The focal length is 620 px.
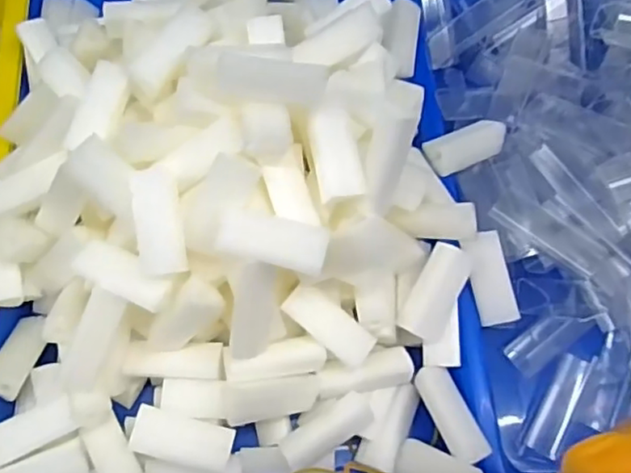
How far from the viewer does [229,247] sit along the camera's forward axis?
0.827 ft

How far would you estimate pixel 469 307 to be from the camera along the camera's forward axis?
313mm

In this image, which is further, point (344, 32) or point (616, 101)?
point (616, 101)

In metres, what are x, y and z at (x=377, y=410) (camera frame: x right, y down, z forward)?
(0.030, 0.085, 0.304)

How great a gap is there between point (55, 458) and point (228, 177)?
0.150m

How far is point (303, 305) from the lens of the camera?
28.6cm

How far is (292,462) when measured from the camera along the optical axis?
0.275 metres

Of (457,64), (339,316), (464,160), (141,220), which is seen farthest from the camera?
(457,64)

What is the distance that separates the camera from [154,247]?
0.852 ft

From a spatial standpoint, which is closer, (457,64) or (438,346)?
(438,346)

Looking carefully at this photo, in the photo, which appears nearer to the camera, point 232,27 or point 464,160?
point 232,27

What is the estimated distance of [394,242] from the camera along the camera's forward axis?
28.9cm

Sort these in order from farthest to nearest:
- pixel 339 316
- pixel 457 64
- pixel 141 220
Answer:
1. pixel 457 64
2. pixel 339 316
3. pixel 141 220

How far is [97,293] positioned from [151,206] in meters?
0.045

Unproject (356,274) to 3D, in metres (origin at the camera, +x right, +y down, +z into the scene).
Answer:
(0.018, 0.017, 0.284)

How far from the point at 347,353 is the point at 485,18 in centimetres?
23.1

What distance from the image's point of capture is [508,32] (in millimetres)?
377

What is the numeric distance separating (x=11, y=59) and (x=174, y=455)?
241mm

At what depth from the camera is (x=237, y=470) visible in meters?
0.286

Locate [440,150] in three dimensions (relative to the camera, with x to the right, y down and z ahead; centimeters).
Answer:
(6.5, -4.5, 33.4)

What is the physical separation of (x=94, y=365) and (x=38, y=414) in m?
0.045

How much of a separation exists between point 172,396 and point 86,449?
45 millimetres

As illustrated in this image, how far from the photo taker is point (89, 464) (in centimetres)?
26.7
